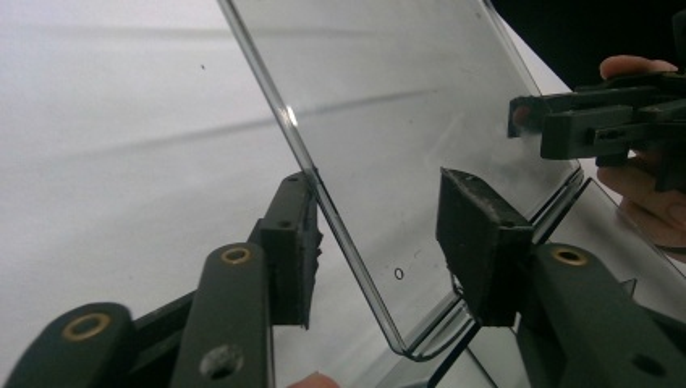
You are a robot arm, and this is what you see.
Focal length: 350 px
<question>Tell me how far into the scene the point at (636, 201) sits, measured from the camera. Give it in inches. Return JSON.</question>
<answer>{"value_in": 9.0}</answer>
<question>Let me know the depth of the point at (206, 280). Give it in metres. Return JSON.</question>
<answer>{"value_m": 0.063}</answer>
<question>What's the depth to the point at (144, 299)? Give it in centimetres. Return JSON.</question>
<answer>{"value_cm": 10.3}</answer>
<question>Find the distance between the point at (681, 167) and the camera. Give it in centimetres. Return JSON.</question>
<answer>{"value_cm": 19.6}</answer>
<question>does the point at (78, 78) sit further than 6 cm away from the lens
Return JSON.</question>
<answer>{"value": true}</answer>
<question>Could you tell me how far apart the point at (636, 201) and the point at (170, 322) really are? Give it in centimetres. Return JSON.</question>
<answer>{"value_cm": 27.9}</answer>
